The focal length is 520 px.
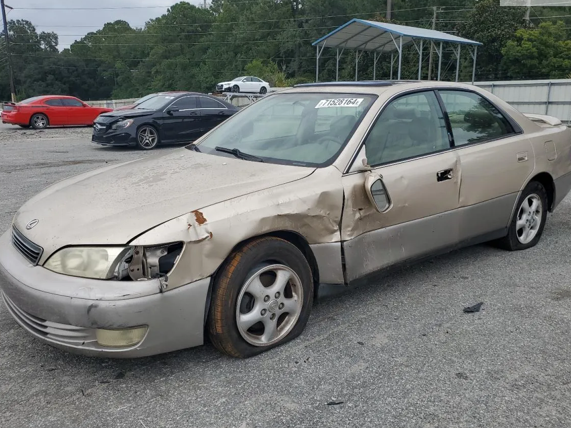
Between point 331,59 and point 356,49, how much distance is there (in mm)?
32833

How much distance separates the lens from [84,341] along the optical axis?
8.22 ft

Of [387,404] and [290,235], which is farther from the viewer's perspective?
[290,235]

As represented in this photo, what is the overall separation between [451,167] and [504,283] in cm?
100

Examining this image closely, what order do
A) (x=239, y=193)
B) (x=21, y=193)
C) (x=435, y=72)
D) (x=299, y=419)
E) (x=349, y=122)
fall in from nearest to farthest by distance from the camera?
(x=299, y=419) < (x=239, y=193) < (x=349, y=122) < (x=21, y=193) < (x=435, y=72)

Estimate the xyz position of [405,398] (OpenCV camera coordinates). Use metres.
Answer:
(0.59, 0.90, 2.53)

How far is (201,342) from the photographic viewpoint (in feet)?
8.90

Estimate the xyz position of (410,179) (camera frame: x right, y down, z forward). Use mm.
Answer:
(850, -234, 3547)

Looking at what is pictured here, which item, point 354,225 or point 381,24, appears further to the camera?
point 381,24

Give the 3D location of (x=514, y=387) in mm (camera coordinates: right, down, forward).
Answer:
(1155, 875, 2611)

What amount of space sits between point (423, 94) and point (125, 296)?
2682 millimetres

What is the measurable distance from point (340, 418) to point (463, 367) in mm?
831

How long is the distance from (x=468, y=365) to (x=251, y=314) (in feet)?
3.97

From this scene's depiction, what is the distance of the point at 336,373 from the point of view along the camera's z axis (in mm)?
2744

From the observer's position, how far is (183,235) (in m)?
2.55

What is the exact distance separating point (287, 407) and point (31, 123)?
66.2ft

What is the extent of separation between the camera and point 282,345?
3.03 m

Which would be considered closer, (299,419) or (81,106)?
(299,419)

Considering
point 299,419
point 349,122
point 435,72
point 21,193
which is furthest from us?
point 435,72

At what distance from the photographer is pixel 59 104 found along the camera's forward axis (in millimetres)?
20078

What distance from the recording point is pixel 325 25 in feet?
211

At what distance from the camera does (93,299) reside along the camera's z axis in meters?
2.43

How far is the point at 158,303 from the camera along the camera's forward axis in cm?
248
